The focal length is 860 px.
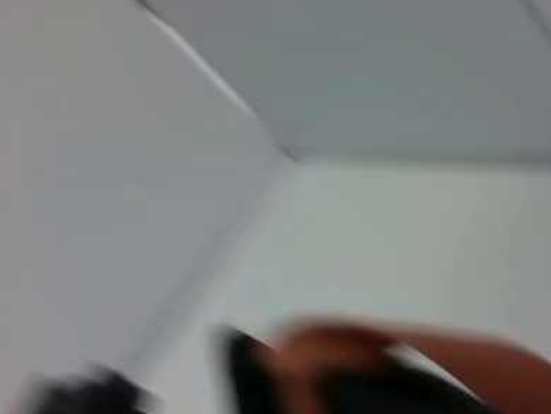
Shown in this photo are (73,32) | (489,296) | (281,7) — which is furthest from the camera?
(73,32)

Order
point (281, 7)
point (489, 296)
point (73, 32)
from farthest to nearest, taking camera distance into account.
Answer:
point (73, 32) > point (281, 7) > point (489, 296)

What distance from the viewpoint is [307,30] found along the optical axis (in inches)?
25.02

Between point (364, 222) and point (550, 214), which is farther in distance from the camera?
point (364, 222)

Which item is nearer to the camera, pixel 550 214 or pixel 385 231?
pixel 550 214

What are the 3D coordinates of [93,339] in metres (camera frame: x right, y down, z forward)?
(-0.162, 0.118, 0.787)

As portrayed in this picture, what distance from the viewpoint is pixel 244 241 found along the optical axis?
0.818 metres

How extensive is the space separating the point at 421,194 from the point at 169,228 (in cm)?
26.1

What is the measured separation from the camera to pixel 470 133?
2.008 ft

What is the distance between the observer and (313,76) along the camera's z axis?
0.689 meters

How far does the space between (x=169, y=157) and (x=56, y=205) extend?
11.2 centimetres

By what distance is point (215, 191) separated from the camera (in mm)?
835

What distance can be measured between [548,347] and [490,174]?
0.581 feet

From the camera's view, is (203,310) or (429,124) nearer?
(429,124)

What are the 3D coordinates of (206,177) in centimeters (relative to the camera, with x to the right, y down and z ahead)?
(-6.6, -2.9, 82.9)

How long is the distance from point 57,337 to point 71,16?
277 mm

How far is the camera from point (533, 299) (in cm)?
51.1

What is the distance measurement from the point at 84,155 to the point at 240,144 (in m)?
0.153

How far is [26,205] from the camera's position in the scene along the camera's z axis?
0.747m

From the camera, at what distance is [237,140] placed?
2.759ft

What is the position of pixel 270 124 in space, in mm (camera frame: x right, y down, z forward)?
(-5, -79, 820)

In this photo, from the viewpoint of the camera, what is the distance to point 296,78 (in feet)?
2.334

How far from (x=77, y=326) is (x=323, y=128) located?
278 mm
